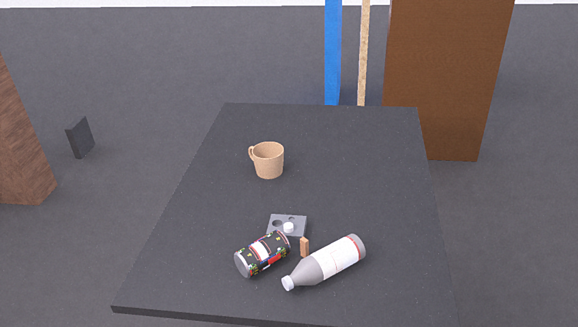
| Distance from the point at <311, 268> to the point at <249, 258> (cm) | 14.1 cm |
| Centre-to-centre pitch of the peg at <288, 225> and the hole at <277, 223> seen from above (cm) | 3.9 cm |
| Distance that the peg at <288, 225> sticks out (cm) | 1.4 cm |
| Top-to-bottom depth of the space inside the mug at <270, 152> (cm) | 7.6 cm |
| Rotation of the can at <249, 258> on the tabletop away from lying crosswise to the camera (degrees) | 38 deg |
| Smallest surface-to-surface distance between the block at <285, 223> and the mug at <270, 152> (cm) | 18.4 cm |
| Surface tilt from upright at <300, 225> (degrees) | 90 deg |
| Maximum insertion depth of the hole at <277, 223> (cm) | 1.6 cm |
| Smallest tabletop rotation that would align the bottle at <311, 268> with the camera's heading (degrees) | 59 deg |
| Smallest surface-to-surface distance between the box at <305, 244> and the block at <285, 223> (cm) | 3.1 cm |
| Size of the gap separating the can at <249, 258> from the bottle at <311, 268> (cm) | 4.7 cm |
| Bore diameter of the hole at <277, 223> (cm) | 2.7 cm |
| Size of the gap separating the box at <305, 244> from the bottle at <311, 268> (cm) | 2.7 cm |
